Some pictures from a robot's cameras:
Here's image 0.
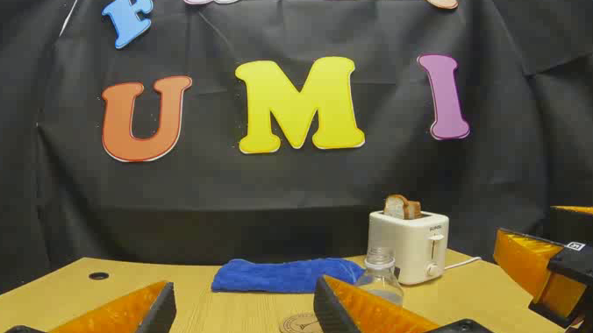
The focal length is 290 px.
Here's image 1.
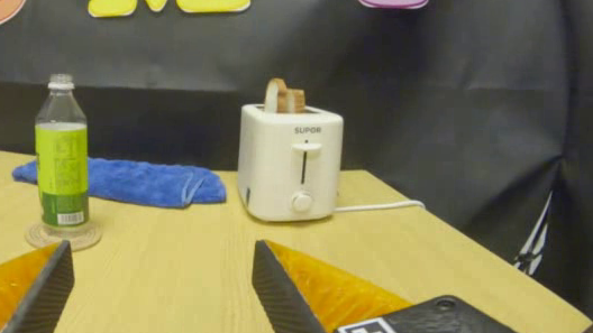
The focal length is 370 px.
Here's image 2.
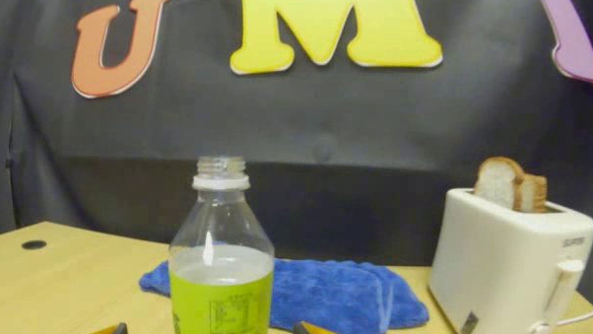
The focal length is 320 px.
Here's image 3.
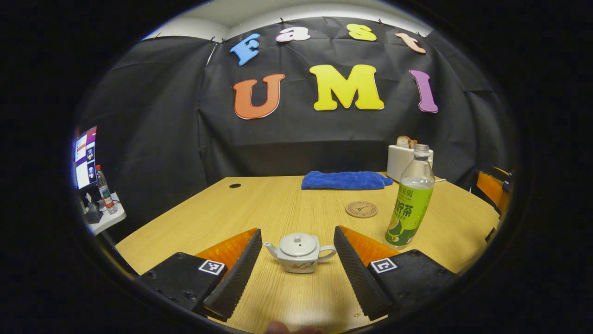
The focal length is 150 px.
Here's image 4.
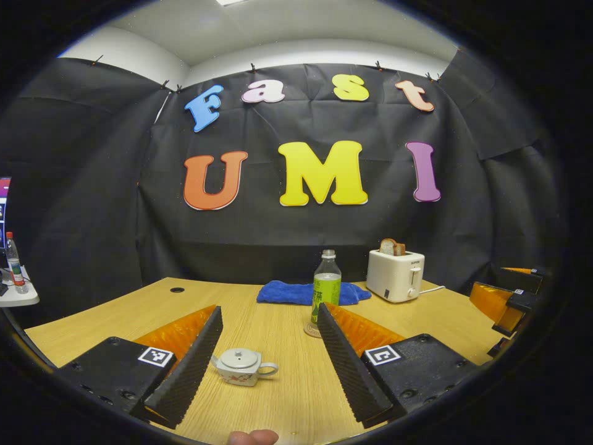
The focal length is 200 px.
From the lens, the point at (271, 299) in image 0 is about 47.6 cm away.
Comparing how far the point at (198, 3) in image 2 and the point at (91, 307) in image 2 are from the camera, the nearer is the point at (91, 307) in image 2.
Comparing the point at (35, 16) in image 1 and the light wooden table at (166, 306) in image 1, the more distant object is the point at (35, 16) in image 1.
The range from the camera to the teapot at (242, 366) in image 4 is 17.5 cm.
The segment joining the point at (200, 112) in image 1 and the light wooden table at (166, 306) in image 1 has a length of 47.3 cm.
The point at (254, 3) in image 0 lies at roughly 76.8 cm from the camera.
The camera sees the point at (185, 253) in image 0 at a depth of 67.3 cm.
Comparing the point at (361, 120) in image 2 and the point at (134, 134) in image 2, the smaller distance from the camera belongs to the point at (361, 120) in image 2.
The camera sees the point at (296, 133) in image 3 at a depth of 65.2 cm.
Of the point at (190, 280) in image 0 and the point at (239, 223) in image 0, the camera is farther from the point at (239, 223) in image 0.
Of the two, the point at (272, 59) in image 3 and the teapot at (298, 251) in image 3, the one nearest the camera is the teapot at (298, 251) in image 3.
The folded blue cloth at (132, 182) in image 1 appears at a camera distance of 55.5 cm.
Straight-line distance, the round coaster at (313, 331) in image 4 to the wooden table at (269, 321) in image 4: 11.2 cm.
